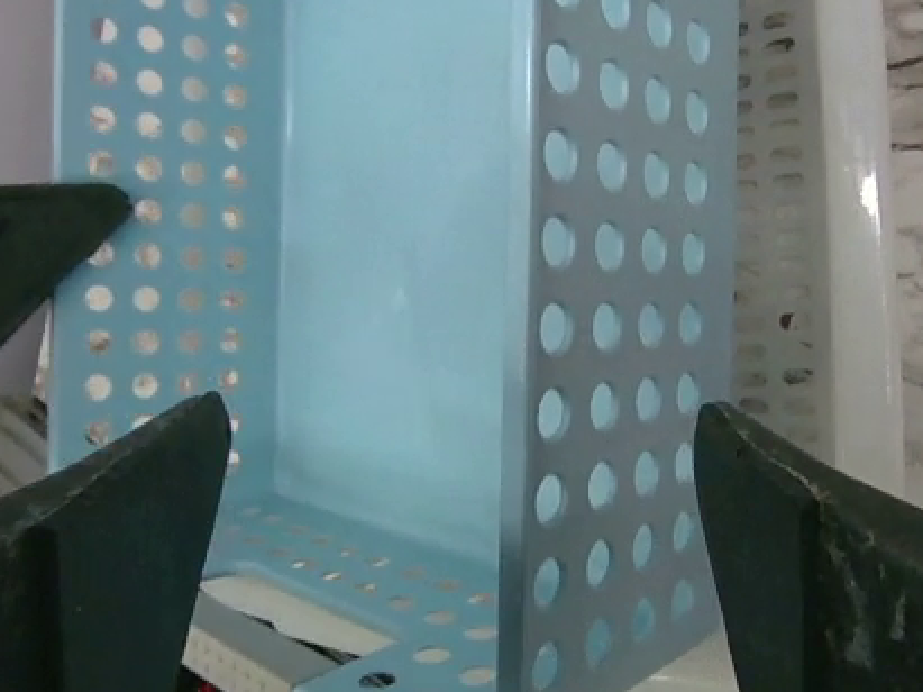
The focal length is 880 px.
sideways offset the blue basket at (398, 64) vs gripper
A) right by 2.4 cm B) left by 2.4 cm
B
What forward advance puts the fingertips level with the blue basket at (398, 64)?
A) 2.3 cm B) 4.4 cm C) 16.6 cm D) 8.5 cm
C
